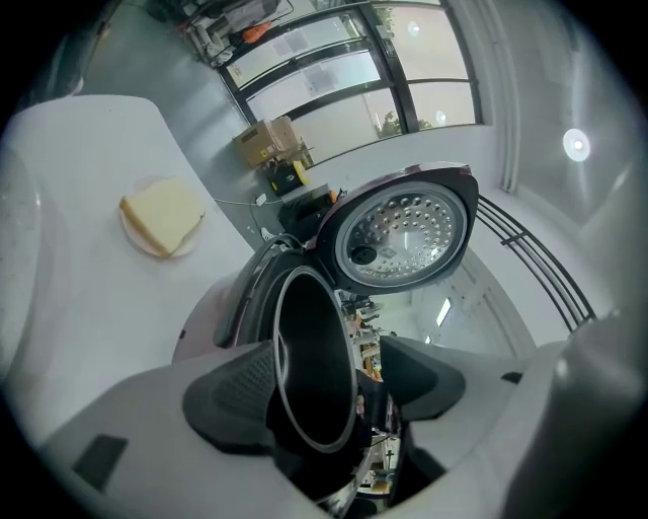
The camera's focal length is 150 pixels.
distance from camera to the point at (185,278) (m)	0.19
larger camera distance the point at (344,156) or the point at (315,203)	point at (344,156)
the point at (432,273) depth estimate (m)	0.29
